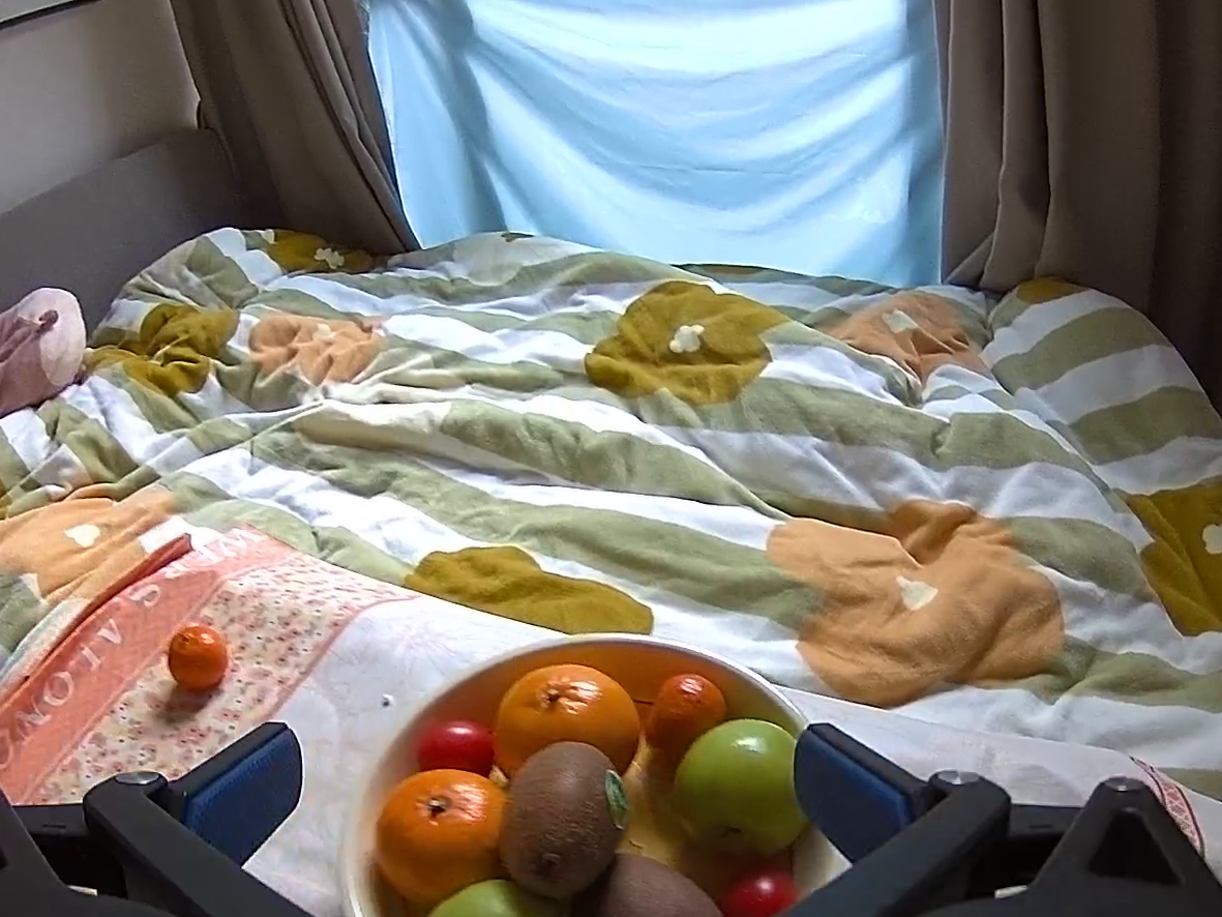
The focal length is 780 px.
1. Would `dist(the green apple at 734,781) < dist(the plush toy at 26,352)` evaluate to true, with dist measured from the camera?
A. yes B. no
A
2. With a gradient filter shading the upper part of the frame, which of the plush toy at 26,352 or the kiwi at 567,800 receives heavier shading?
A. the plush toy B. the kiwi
A
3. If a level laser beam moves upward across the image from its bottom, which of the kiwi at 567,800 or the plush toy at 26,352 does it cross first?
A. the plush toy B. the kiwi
B
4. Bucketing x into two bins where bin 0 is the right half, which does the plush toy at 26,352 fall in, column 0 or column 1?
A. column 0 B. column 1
B
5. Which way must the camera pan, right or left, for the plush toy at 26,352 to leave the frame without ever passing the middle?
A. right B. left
A
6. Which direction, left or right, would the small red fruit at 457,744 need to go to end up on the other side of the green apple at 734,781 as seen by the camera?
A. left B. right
B
